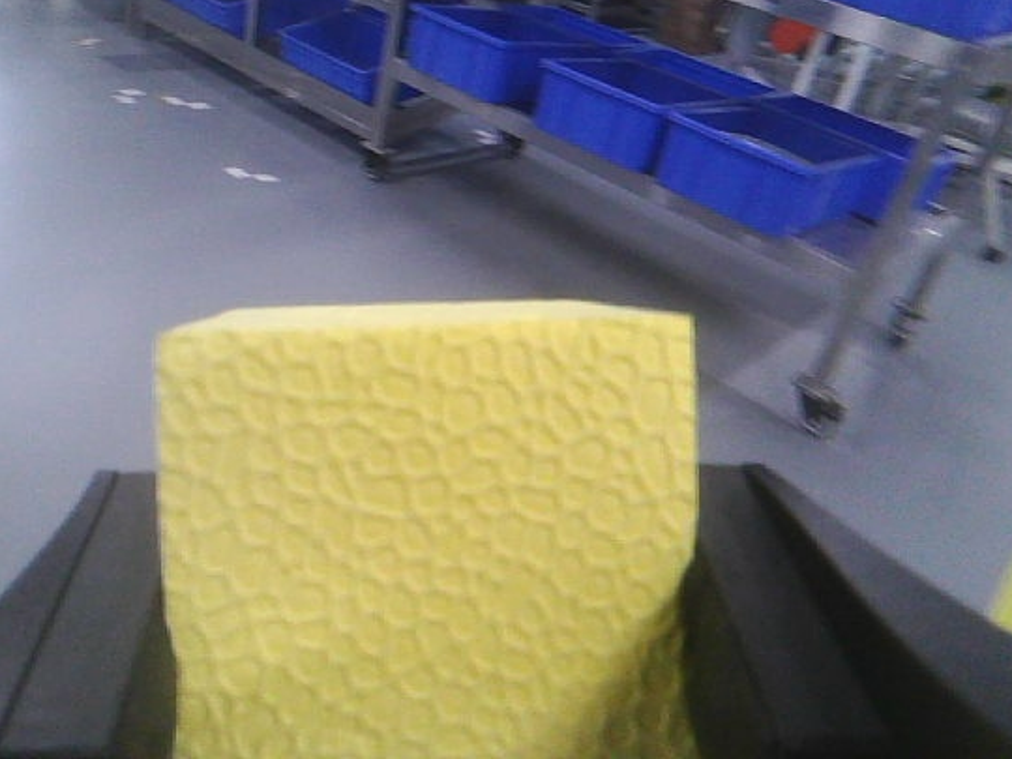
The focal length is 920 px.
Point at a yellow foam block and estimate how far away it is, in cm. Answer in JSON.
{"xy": [422, 424], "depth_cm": 8.9}
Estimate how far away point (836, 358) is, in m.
2.024
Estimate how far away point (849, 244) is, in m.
2.052
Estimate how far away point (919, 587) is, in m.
0.086
